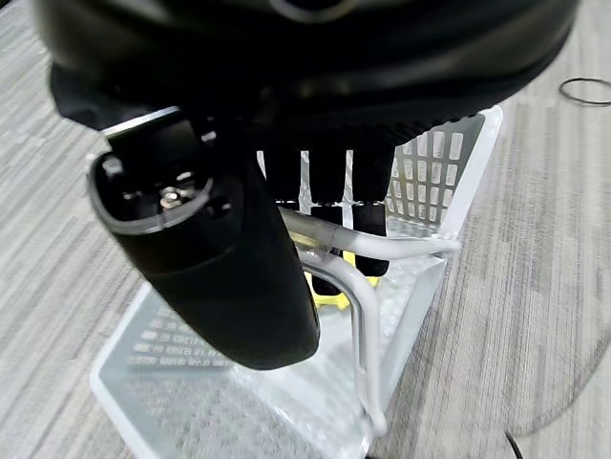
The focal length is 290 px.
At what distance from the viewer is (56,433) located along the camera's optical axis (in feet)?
1.94

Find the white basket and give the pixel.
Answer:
(182, 383)

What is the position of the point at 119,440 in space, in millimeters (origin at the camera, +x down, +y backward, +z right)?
(398, -565, -364)

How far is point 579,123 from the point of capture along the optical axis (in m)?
0.72

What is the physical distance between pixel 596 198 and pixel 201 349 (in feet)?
2.72

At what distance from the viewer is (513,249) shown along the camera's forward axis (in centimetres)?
59.4

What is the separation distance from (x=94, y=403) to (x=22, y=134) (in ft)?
4.04

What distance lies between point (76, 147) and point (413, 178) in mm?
1240

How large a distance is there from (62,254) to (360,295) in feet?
3.35

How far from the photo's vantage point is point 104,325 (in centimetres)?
69.8

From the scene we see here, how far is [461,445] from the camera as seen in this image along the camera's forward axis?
0.46m

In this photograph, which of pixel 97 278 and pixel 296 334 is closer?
pixel 296 334

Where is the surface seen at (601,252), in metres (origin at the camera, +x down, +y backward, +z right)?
(0.029, -0.560, 0.586)

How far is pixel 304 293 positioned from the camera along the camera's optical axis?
0.250 ft

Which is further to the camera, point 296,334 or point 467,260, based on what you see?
point 467,260

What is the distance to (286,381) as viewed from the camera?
1.227ft

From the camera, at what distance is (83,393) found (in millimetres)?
624

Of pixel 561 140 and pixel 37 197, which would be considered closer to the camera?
pixel 561 140
